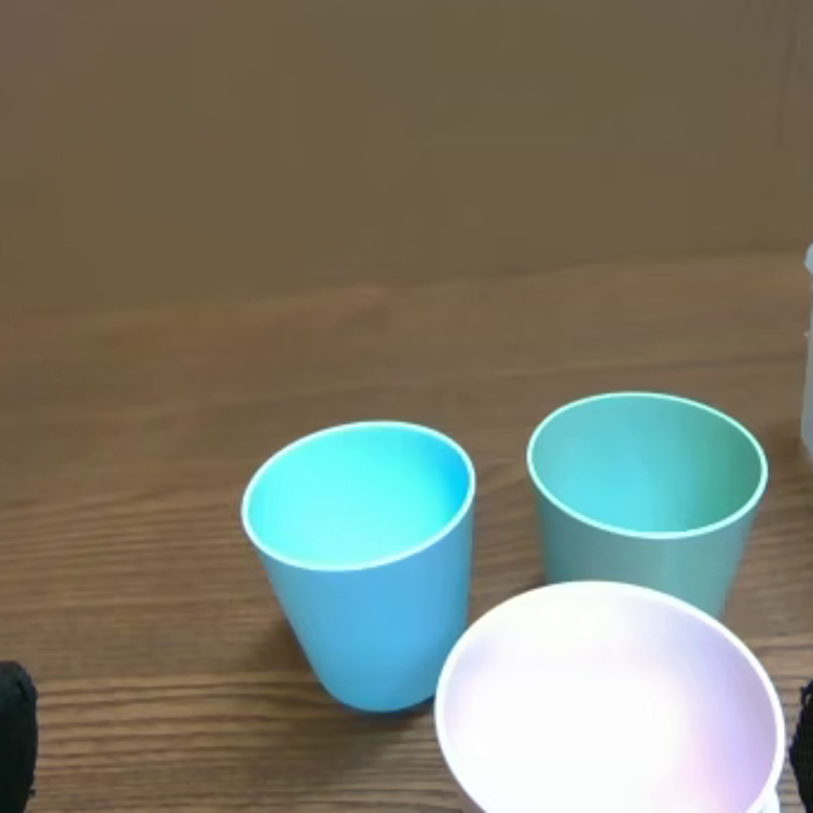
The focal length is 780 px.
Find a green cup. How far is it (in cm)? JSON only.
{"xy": [649, 470], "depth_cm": 29.4}
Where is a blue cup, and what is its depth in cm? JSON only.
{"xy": [358, 497], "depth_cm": 29.0}
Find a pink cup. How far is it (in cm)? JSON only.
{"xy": [606, 702], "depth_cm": 21.9}
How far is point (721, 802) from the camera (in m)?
0.194
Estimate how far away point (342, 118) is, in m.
0.534
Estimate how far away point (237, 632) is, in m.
0.317
